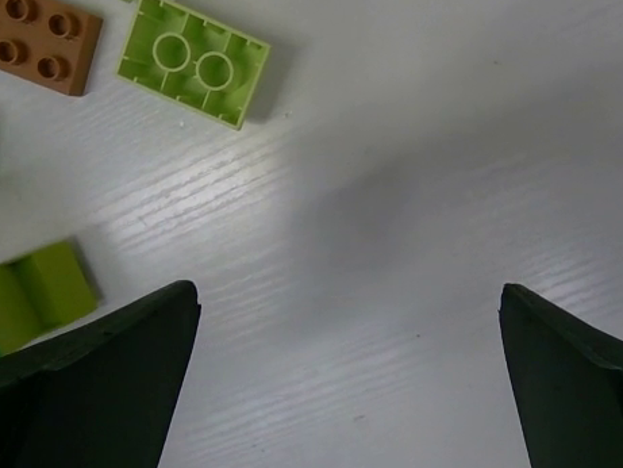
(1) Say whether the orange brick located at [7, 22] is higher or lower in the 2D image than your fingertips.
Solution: higher
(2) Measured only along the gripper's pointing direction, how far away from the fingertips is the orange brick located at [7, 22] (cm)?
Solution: 10.0
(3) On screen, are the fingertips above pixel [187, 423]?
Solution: yes
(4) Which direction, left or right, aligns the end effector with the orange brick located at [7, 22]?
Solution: left
